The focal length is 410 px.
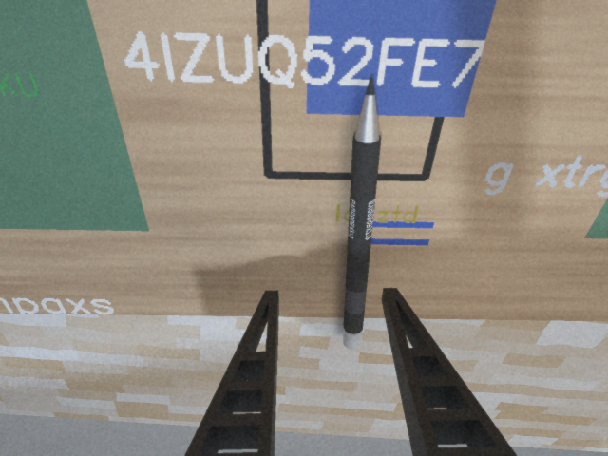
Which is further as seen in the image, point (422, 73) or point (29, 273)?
point (29, 273)

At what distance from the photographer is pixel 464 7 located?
0.106m

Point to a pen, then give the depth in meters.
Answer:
[361,218], 0.138 meters

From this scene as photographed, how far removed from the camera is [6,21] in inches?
4.26

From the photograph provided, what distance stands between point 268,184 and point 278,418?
0.530 ft

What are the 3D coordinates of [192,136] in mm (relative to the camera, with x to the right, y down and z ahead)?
(-35, -29, 129)

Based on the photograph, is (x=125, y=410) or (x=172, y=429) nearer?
(x=125, y=410)

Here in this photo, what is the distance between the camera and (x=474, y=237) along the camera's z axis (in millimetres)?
154

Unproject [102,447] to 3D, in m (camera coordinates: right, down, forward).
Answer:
(-0.950, 1.035, 1.936)

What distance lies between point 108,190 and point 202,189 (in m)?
0.032

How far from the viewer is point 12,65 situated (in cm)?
11.5

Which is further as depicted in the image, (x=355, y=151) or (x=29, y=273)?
(x=29, y=273)

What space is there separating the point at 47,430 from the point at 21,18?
2.242m

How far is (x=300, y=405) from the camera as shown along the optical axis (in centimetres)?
23.1

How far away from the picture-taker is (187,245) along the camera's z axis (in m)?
0.157

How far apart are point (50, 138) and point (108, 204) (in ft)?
0.091

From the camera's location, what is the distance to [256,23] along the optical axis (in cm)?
10.9

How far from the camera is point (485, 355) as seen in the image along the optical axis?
0.202 m
